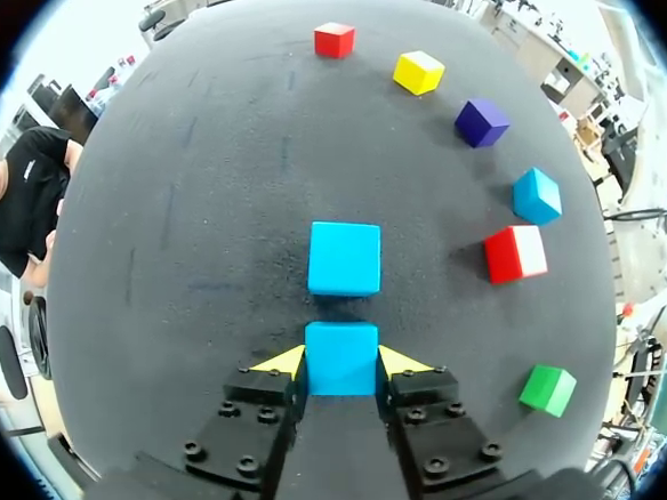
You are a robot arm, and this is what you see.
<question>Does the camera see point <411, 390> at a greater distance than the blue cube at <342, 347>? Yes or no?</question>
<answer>no</answer>
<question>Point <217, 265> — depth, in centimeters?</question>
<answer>Close to 13.1 cm.</answer>
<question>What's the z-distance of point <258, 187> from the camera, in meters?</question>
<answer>0.144 m.</answer>
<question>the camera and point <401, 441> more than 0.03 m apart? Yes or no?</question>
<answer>yes</answer>
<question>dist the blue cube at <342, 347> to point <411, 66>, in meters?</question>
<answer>They're about 0.213 m apart.</answer>
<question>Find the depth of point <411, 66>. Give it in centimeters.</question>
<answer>Point <411, 66> sits about 15.1 cm away.</answer>
